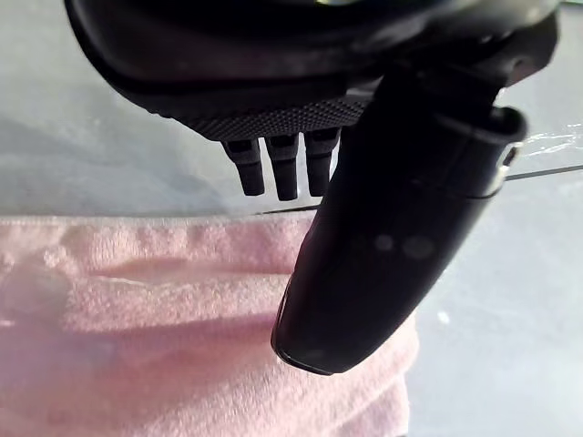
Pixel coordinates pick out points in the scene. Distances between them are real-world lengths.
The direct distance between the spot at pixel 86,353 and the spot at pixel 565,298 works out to 50.8cm.
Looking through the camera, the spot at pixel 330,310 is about 6.1cm away.
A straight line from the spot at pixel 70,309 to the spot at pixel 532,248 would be 46.7cm long.
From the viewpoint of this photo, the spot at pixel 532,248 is 35.3cm away.
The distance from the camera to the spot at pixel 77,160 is 22.6cm.
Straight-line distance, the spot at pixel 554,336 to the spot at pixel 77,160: 55.4cm.
